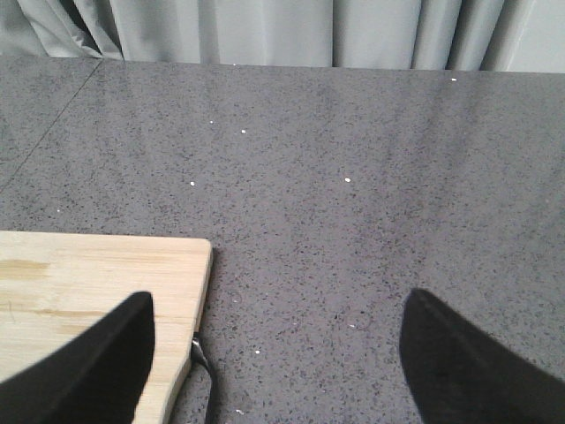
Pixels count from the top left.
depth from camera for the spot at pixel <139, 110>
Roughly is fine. 52 cm.
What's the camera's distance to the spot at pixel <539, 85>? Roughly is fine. 58 cm.
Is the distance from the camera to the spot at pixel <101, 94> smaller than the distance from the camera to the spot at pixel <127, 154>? Nope.
